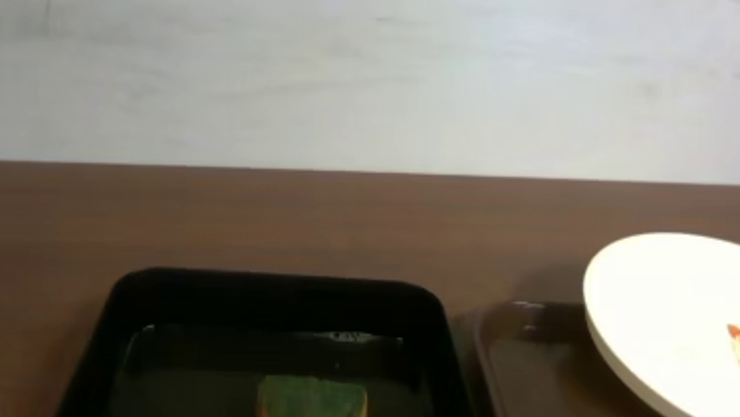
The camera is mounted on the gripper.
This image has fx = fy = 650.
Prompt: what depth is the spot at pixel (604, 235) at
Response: 57.6 centimetres

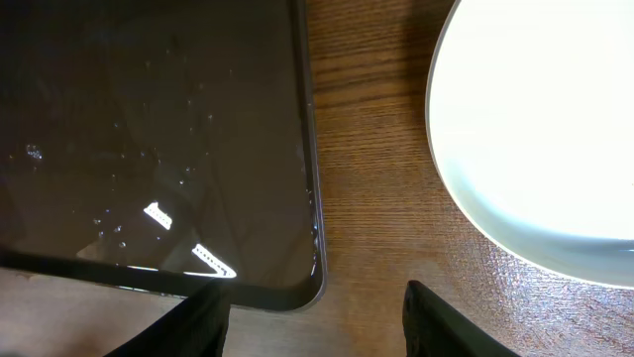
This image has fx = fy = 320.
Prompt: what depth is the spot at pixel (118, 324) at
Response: 35.5 centimetres

